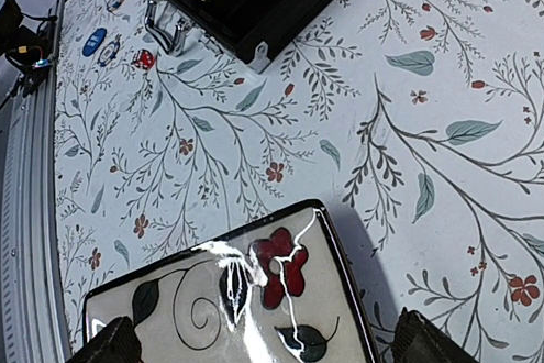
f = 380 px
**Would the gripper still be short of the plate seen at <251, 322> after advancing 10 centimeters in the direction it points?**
no

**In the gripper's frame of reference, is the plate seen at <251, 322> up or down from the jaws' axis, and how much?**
down 8.6 centimeters

